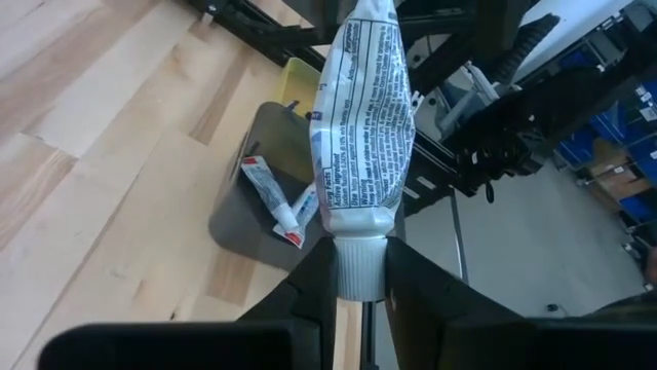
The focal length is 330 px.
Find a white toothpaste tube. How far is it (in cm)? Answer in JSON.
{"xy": [361, 122], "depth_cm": 9.7}
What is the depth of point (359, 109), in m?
0.097
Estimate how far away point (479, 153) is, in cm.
66.4
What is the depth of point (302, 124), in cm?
35.8
